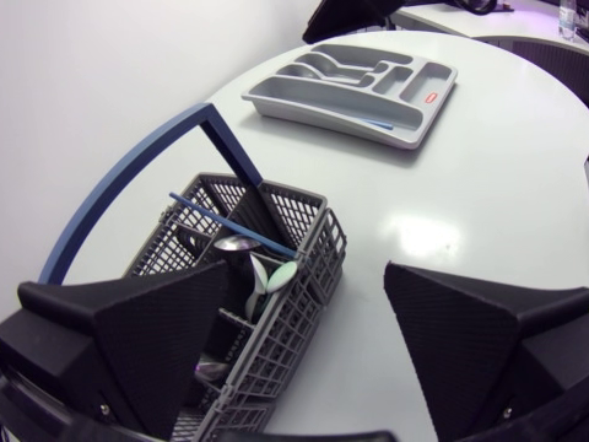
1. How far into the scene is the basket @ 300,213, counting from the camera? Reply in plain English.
Somewhere near 10 inches.
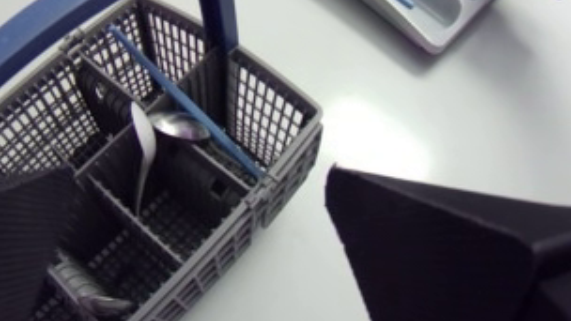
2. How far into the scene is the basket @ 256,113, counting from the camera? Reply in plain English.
Somewhere near 11 inches.
